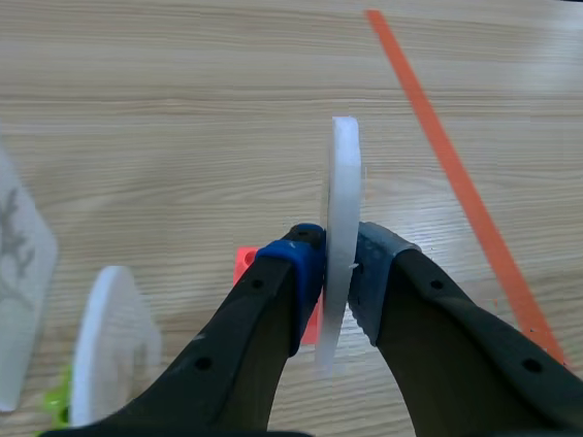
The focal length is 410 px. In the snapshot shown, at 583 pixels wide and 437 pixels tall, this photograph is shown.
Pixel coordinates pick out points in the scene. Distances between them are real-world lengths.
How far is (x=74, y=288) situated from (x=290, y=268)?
6.02 inches

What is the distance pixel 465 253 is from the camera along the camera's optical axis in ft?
0.898

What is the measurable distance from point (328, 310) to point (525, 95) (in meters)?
0.374

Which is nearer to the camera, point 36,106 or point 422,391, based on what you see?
point 422,391

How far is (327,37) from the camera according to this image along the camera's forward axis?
0.401m

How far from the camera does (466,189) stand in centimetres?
31.0

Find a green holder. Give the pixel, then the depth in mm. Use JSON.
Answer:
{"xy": [56, 403], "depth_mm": 189}

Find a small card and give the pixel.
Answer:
(114,344)

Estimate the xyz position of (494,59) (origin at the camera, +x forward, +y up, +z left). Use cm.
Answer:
(42.9, 17.2, -21.9)

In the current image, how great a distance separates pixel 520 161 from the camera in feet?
1.113

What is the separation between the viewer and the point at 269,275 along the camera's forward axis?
11.9 cm

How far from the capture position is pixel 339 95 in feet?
1.151

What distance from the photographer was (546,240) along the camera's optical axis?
29.2 centimetres

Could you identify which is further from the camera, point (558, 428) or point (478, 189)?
point (478, 189)

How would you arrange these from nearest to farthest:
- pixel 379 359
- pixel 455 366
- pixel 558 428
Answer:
pixel 558 428
pixel 455 366
pixel 379 359

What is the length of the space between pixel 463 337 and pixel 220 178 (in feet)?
0.700

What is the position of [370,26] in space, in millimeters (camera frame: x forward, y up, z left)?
(426, 203, -84)

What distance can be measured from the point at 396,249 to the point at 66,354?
0.172m

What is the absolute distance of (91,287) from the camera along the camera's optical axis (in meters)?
0.222
